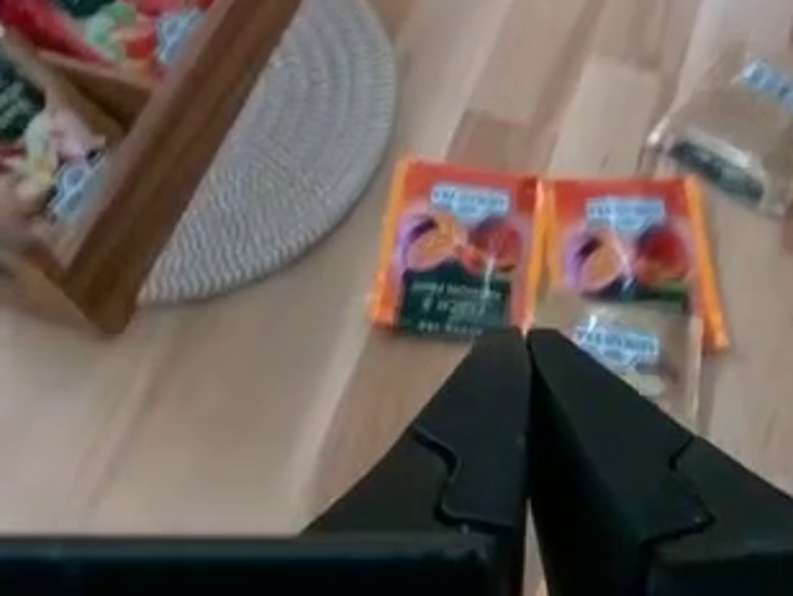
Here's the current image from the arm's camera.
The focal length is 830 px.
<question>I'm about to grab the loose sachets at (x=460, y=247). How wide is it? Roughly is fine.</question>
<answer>Just about 6 centimetres.</answer>
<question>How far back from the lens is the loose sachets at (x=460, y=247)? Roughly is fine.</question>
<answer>That's 33 centimetres.</answer>
